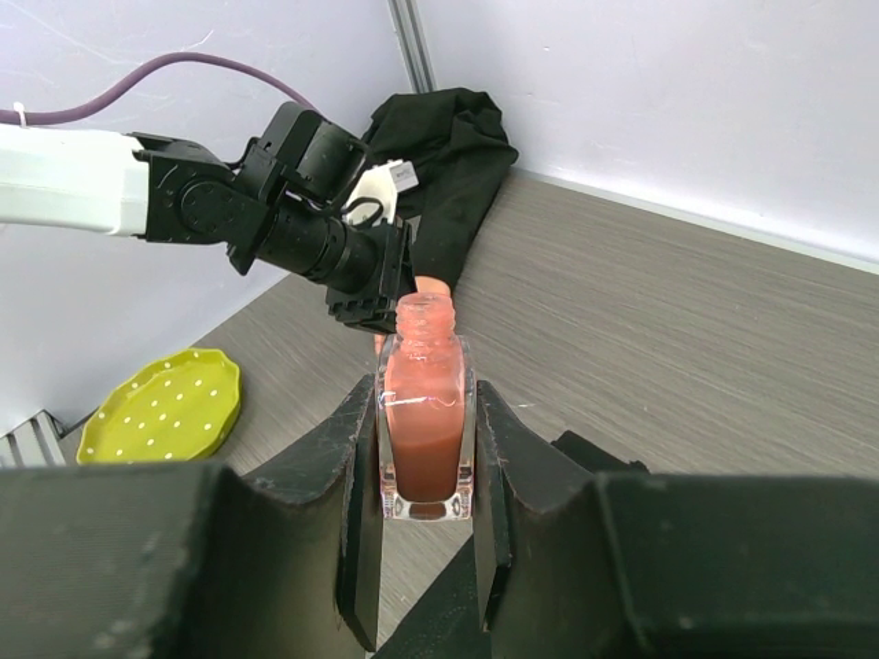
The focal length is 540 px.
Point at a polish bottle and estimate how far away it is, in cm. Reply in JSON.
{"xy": [426, 390], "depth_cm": 10.6}
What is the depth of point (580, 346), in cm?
55.5
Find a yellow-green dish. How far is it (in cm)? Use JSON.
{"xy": [175, 411], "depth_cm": 62.4}
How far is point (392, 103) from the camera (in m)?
0.808
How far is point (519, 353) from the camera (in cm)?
56.9
